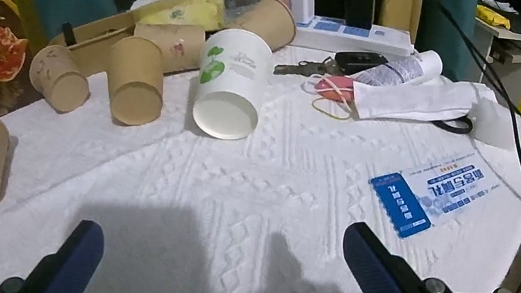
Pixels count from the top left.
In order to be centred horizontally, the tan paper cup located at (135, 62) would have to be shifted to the right.
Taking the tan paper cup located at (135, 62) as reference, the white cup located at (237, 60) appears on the right side in the photo.
